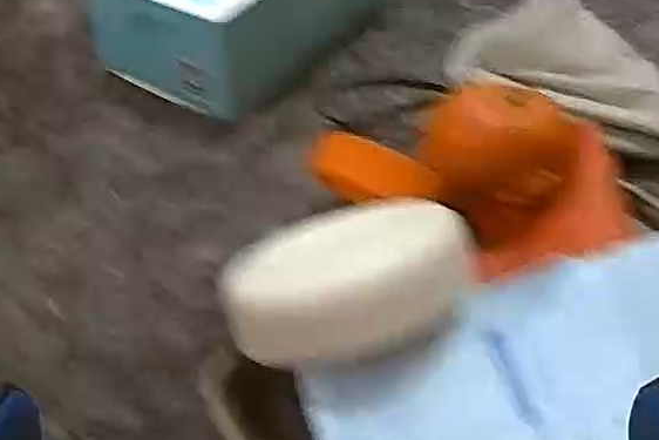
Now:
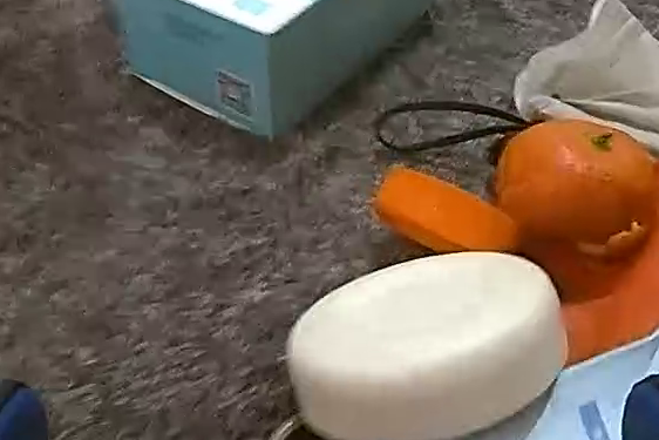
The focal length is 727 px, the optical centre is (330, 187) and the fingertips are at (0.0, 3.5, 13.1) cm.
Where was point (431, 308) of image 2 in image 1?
[344, 245]
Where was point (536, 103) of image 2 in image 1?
[463, 73]
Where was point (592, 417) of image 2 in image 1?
[499, 343]
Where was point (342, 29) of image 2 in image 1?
[295, 20]
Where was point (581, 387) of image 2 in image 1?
[490, 318]
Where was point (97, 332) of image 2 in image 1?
[67, 289]
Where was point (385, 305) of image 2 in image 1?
[304, 245]
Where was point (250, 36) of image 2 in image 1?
[205, 27]
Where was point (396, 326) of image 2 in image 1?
[313, 262]
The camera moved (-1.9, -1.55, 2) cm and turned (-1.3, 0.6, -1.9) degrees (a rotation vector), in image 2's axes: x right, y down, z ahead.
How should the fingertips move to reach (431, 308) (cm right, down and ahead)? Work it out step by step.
Same point in image 1: (344, 245)
Lens distortion: small
Without the rotation = (344, 245) rotated by (1.3, -0.6, 1.9) degrees = (335, 229)
Shift in x = 335 - 431 = -96 px
Pixels from centre = 335 - 330 = 5 px
Depth = (focal length · move right - pixels from centre · move ahead) / shift = (727 · (-1.9) - 5 · 2) / (-96) = (-1381.3 - 10) / (-96) = -1391.3 / (-96) = 14.5 cm
Right of the camera = (x - centre x) · depth / focal length = (431 - 330) · 14.5 / 727 = 2.0 cm
Down from the camera = (y - centre y) · depth / focal length = (308 - 187) · 14.5 / 727 = 2.4 cm
From the fingertips = (right, down, depth) - fingertips = (2.0, 2.4, 14.5) - (0.0, 3.5, 13.1) = (2.0, -1.1, 1.4) cm
Between the fingers? no
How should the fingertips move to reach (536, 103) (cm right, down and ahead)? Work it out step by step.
Same point in image 1: (463, 73)
Lens distortion: small
Without the rotation = (463, 73) rotated by (1.3, -0.6, 1.9) degrees = (460, 61)
Shift in x = 460 - 536 = -76 px
Pixels from centre = 460 - 330 = 130 px
Depth = (focal length · move right - pixels from centre · move ahead) / shift = (727 · (-1.9) - 130 · 2) / (-76) = (-1381.3 - 260) / (-76) = -1641.3 / (-76) = 21.6 cm
Right of the camera ≈ 6.3 cm
Down from the camera ≈ -2.6 cm
From the fingertips = (right, down, depth) - fingertips = (6.3, -2.6, 21.6) - (0.0, 3.5, 13.1) = (6.3, -6.1, 8.5) cm
Between the fingers? no
